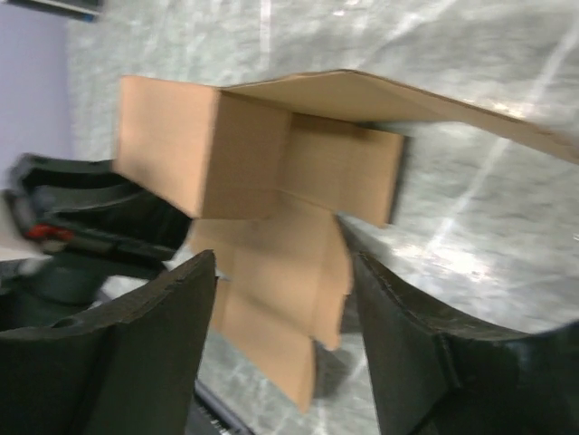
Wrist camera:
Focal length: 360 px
Query: How much further along its pointing direction must the tool tip go to reach the level of the box at 284,262?
Result: 70 millimeters
